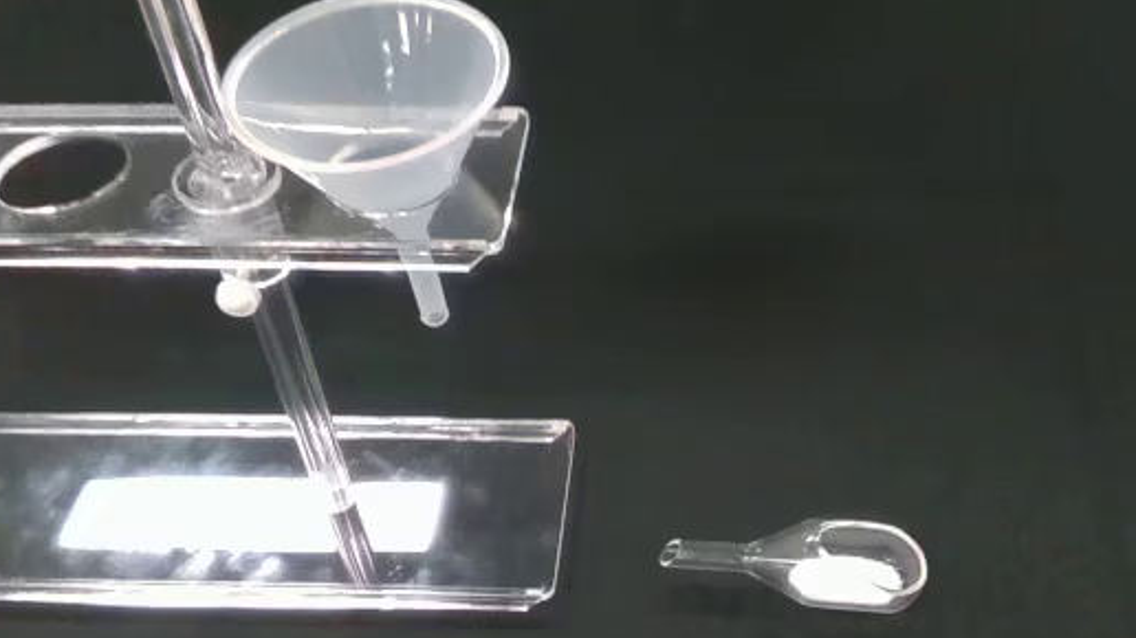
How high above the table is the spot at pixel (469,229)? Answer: 7.3 in
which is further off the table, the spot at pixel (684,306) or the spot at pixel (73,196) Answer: the spot at pixel (73,196)
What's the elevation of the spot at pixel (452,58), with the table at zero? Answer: 8.2 in
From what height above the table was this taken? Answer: 18.1 in
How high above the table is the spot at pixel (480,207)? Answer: 7.3 in
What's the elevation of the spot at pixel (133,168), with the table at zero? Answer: 7.3 in
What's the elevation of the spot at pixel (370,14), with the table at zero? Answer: 8.6 in
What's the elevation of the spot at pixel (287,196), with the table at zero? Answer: 7.2 in
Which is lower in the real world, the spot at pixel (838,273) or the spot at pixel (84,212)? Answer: the spot at pixel (838,273)
